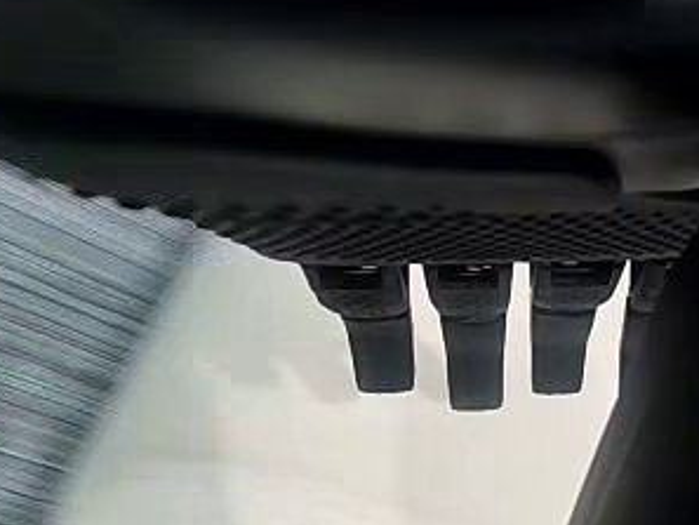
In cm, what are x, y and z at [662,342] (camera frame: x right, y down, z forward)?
(3.6, 0.9, 7.8)

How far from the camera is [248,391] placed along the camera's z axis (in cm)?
35.5

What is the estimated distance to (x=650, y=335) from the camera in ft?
0.267

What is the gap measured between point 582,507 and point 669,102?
5.8cm

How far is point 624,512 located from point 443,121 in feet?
0.168

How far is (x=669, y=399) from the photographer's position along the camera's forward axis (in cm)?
7.5

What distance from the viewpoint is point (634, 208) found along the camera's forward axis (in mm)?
79

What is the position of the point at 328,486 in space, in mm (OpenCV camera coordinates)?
(-9, 95, 308)

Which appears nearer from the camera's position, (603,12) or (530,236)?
(603,12)

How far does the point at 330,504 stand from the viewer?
0.995ft

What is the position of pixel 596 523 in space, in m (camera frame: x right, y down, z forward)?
(0.030, 0.033, 0.083)

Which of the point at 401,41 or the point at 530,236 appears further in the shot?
the point at 530,236

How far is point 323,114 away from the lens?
65 mm

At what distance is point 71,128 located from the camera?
0.229ft

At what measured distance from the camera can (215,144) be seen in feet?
0.224

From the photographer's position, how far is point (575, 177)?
71 mm

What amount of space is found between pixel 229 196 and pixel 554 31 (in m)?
0.036

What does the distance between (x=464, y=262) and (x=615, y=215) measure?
2.6cm
